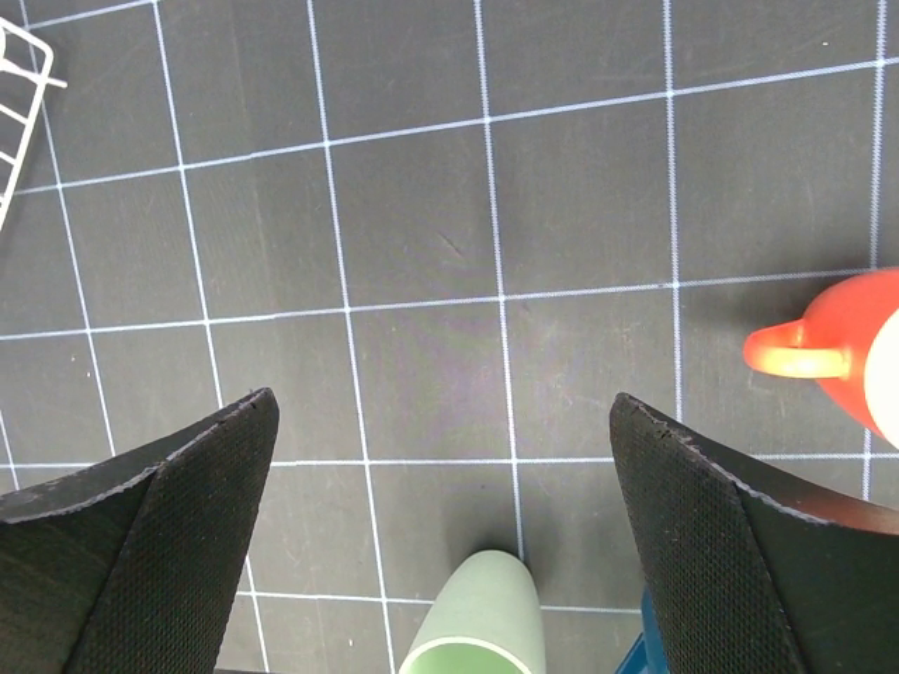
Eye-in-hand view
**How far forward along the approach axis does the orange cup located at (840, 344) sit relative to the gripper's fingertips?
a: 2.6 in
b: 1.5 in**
a

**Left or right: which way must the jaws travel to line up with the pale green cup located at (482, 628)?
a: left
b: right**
b

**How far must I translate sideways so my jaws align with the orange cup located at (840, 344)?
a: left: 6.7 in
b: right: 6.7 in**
b

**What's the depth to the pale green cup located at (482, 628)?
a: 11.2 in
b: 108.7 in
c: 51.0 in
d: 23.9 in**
a

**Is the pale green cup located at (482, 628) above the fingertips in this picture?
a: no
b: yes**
a

